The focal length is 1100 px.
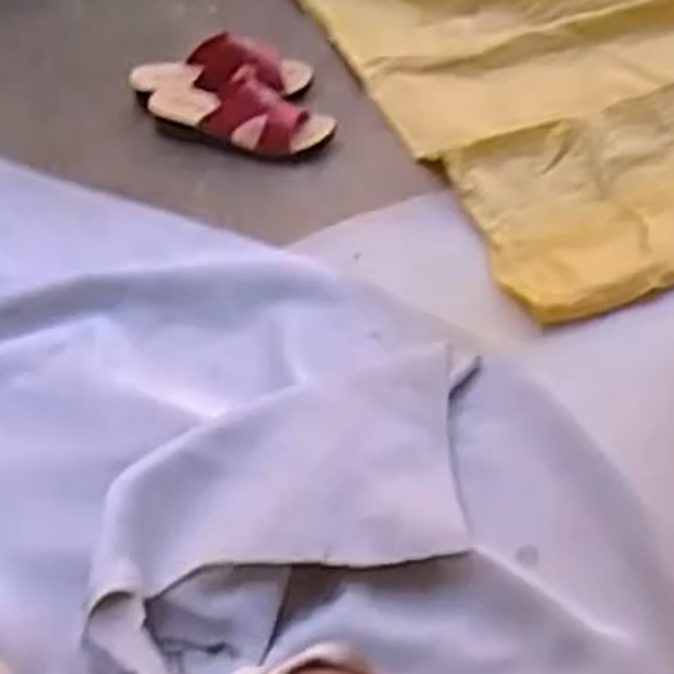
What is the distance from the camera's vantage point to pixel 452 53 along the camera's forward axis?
158.0 centimetres

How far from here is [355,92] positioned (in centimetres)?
148.9

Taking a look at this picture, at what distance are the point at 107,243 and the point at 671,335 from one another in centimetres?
61.6

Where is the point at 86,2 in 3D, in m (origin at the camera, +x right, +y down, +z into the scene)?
(-0.381, -0.510, 1.734)

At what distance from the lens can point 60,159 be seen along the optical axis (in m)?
1.425

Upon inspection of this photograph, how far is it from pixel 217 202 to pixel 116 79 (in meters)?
0.336

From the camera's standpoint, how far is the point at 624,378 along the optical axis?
1091 mm

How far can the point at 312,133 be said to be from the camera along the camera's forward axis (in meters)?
1.376

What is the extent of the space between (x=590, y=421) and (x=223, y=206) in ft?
1.719

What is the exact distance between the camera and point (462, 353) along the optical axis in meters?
1.135

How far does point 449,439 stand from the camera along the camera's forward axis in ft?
3.433

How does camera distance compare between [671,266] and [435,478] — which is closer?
[435,478]

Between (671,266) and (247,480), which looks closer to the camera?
(247,480)

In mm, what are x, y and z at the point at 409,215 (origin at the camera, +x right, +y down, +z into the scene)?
(86, -141, 1288)

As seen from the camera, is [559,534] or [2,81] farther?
[2,81]

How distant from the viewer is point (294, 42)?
157.9 cm

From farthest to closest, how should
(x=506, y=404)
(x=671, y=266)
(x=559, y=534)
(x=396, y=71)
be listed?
(x=396, y=71) > (x=671, y=266) > (x=506, y=404) > (x=559, y=534)

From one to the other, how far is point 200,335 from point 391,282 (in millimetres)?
217

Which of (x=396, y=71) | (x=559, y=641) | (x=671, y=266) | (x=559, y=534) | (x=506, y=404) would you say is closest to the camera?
(x=559, y=641)

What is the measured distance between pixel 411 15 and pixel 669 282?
63.5 centimetres

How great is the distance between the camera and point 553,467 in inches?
40.44

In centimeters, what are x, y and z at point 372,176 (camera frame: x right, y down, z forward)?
(4.5, -19.7, 136.4)

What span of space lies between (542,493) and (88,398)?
44.0 centimetres
